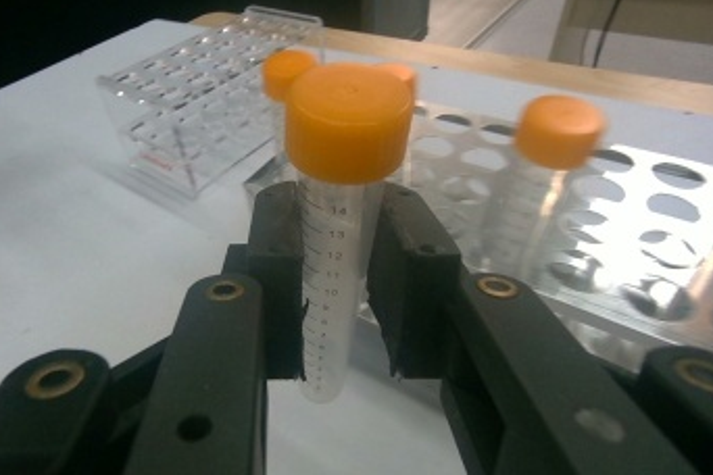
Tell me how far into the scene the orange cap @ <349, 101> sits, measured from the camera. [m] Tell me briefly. Depth: 0.063 metres.
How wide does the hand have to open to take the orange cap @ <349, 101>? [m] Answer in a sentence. It measures about 0.018 metres.
